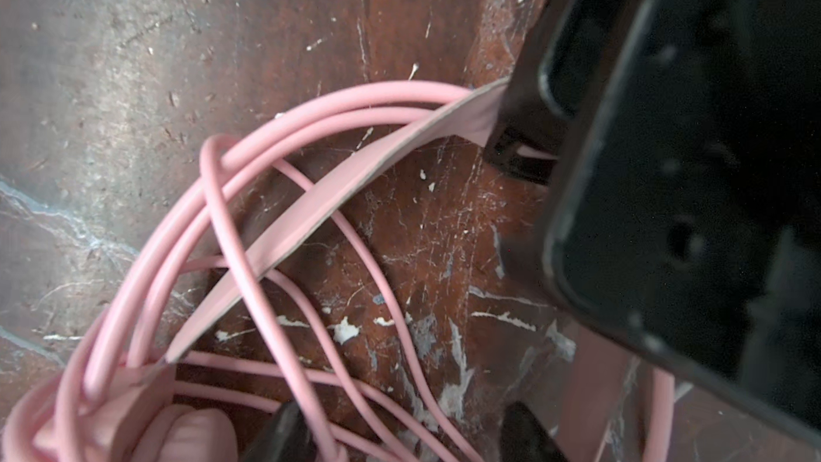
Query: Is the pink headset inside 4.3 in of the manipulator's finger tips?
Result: Yes.
